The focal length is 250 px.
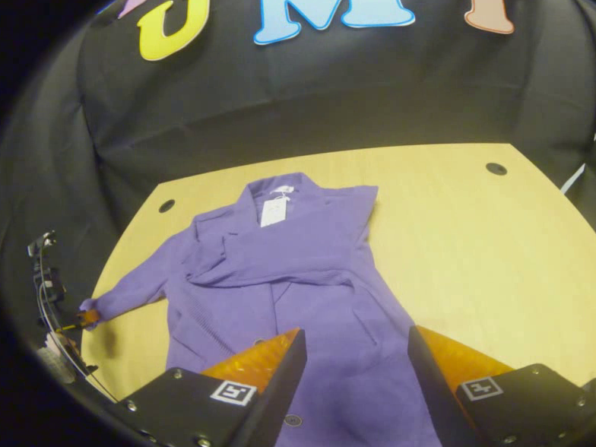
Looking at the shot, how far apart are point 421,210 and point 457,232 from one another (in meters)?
0.081

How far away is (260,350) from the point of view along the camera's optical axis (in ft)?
0.398

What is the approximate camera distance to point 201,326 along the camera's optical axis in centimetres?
30.1

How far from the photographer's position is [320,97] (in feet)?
1.647

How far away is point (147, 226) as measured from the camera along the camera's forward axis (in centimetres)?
58.5

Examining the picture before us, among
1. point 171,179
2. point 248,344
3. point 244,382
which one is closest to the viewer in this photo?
point 244,382

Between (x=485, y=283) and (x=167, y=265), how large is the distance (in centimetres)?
53.6

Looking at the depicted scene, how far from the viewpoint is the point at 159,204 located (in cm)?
65.3

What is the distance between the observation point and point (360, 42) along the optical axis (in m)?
0.376

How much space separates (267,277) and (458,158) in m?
0.522

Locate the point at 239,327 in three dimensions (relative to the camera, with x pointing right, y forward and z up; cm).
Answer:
(-8.6, 29.6, -15.5)

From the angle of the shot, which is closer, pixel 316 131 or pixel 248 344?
pixel 248 344

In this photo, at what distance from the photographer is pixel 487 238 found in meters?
0.298

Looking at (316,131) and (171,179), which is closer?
(316,131)

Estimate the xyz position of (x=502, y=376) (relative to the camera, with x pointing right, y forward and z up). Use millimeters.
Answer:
(72, 50, -70)

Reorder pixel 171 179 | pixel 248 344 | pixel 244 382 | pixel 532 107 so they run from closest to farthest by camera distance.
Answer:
pixel 244 382, pixel 248 344, pixel 532 107, pixel 171 179

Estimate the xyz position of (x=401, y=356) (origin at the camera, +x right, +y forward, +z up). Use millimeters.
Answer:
(104, 214, -170)

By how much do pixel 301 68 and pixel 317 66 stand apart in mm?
36

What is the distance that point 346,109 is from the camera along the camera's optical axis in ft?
1.695

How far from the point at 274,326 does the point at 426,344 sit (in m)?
0.218

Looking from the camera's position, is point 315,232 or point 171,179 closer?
point 315,232

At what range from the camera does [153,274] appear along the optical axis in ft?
1.380

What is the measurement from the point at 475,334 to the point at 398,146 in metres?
0.539
